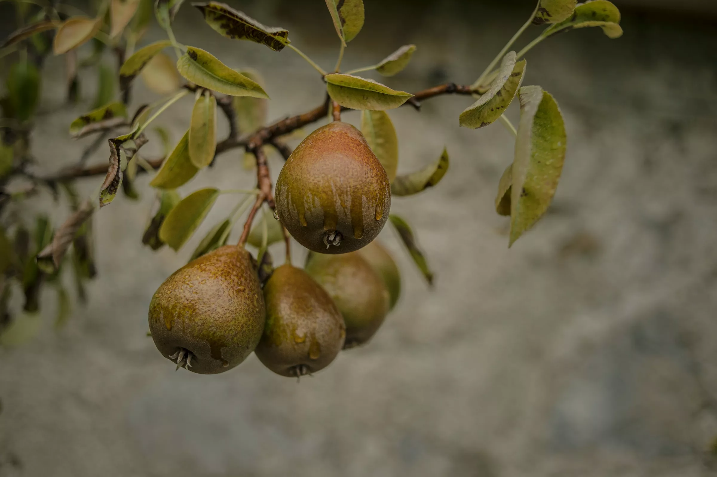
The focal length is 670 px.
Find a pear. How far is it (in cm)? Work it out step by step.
Pixel: (332, 191)
Edges: (332, 253), (334, 121)
Apparent span = sqrt((334 - 332)**2 + (253 - 121)**2) = 132 px
Physical span ~ 7.0 cm
Depth = focal length * physical span / apparent span = 670 * 7.0 / 132 = 35.5 cm
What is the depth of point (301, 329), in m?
0.39
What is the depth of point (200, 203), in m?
0.44
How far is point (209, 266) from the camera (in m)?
0.38
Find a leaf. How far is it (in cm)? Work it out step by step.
Pixel: (535, 159)
Edges: (512, 244), (542, 89)
Apparent span = sqrt((542 - 512)**2 + (244 - 89)**2) = 158 px
Physical span ~ 7.8 cm
Depth = focal length * physical span / apparent span = 670 * 7.8 / 158 = 33.1 cm
